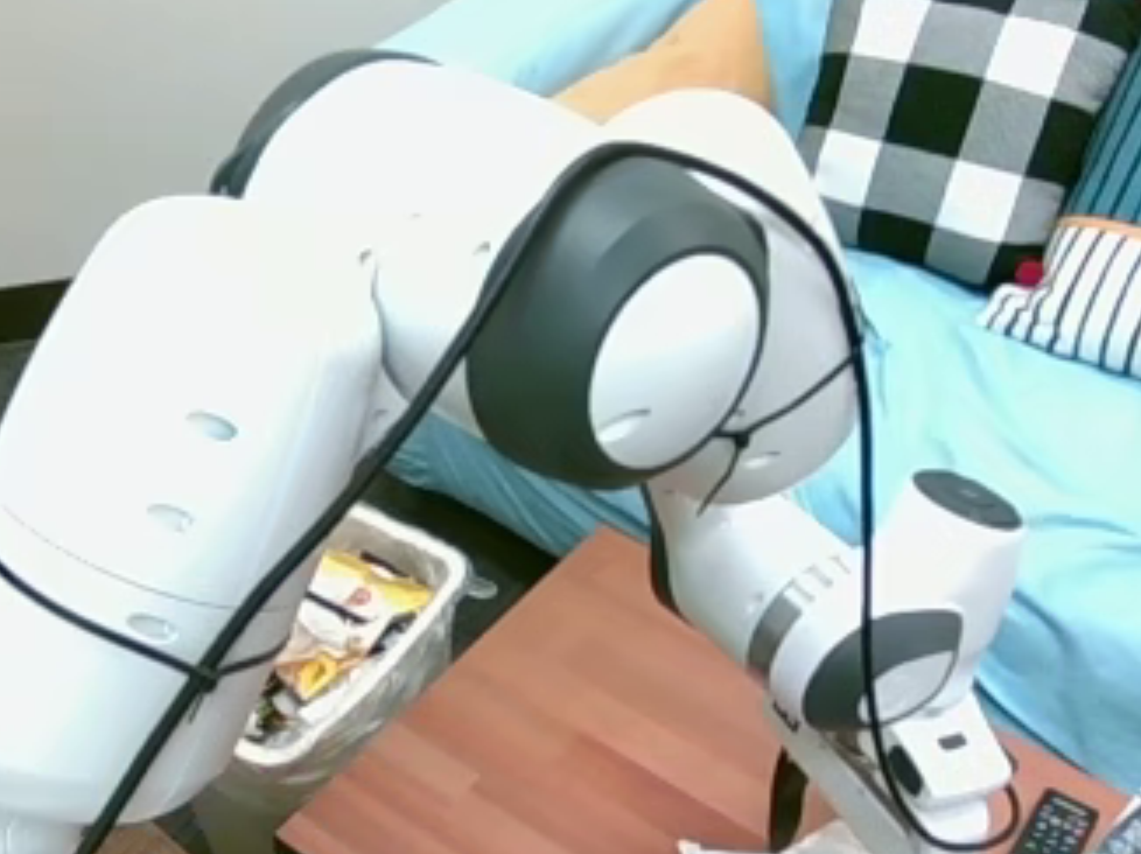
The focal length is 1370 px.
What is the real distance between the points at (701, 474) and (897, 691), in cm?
23.6
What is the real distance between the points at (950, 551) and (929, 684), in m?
0.08
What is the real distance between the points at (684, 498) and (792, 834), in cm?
36.5
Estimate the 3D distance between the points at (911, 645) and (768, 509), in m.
0.12
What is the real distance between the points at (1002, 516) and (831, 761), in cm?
22.7
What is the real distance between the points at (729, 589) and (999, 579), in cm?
15.4
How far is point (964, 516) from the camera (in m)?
0.76
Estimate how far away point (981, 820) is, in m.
0.84
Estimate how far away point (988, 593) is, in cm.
78.5
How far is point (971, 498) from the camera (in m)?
0.78
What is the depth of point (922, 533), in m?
0.77
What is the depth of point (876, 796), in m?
0.89
